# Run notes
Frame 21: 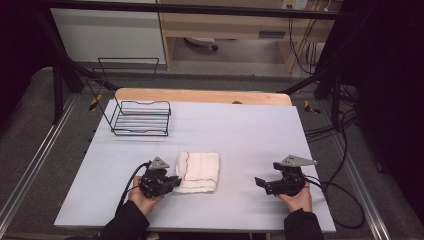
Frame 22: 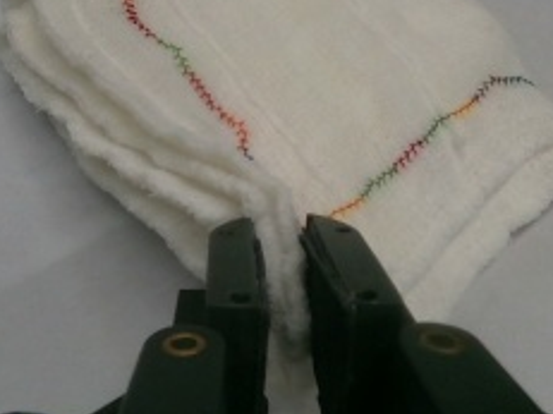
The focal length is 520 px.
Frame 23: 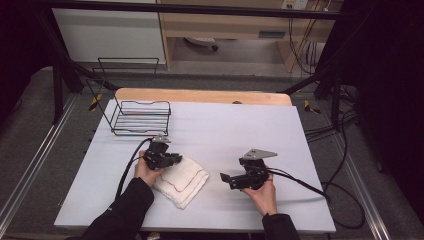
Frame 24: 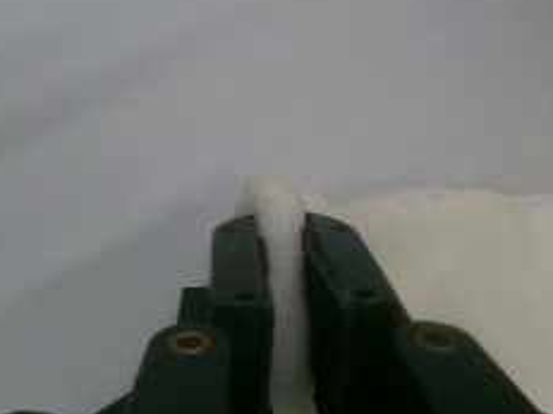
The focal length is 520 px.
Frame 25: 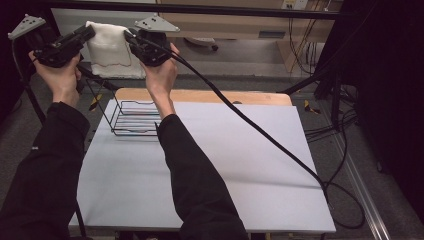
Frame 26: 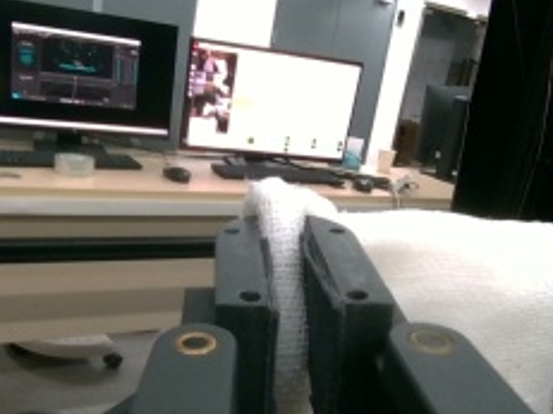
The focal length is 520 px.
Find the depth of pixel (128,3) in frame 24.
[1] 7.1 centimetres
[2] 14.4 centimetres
[2] 14.4 centimetres
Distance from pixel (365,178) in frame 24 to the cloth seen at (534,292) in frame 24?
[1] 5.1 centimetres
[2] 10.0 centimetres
[1] 5.1 centimetres
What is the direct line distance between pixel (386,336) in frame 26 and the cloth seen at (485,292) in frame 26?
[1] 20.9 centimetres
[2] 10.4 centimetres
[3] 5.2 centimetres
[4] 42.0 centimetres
[3] 5.2 centimetres
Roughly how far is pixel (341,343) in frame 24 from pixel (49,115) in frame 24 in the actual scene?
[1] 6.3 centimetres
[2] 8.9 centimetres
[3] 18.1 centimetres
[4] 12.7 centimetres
[2] 8.9 centimetres
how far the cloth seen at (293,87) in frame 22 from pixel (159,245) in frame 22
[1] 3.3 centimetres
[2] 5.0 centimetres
[2] 5.0 centimetres
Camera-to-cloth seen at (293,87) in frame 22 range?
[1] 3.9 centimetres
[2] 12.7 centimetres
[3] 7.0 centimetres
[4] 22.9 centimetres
[2] 12.7 centimetres
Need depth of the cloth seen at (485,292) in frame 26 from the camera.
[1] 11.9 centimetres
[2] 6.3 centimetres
[1] 11.9 centimetres
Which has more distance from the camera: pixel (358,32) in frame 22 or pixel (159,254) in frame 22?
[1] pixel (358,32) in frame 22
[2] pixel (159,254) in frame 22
[1] pixel (358,32) in frame 22
